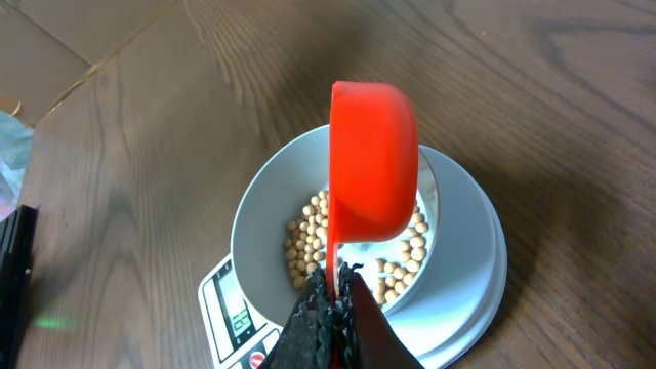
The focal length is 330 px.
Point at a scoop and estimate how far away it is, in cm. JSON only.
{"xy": [374, 148], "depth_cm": 10.5}
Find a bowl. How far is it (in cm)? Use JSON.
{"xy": [290, 178], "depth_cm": 22.1}
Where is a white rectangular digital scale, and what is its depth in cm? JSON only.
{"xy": [242, 334], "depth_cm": 23.8}
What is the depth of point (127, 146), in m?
0.50
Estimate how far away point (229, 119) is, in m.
0.41
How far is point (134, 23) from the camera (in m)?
0.75
